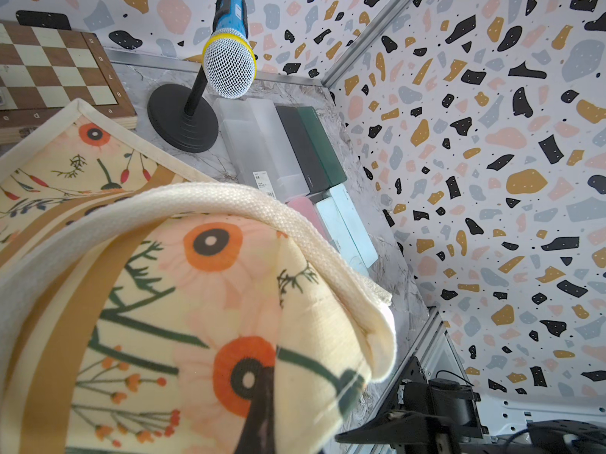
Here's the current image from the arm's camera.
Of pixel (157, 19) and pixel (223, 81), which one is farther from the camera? It would be pixel (157, 19).
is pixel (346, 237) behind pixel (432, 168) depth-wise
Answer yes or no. No
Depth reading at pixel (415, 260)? 81.4cm or so.
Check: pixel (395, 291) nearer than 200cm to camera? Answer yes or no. Yes
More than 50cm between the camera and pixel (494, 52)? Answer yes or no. Yes
